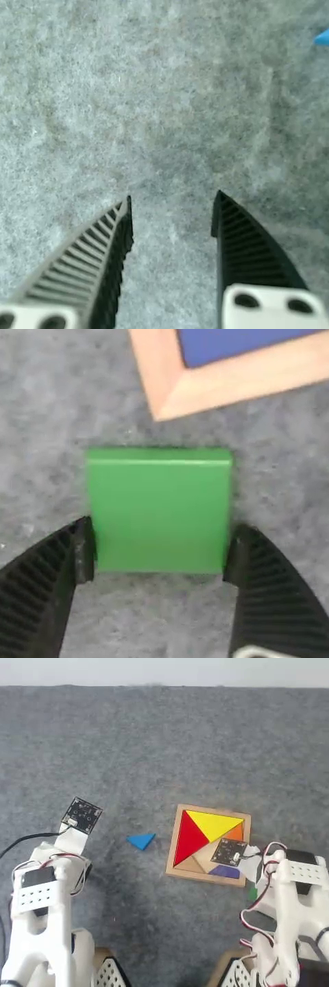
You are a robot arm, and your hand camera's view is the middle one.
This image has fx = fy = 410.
> Measure the width of the green square at (159, 512) from the image. Spell it out.
Four centimetres
> distance from camera to the green square at (159, 512)? Spell it out.
Twelve centimetres
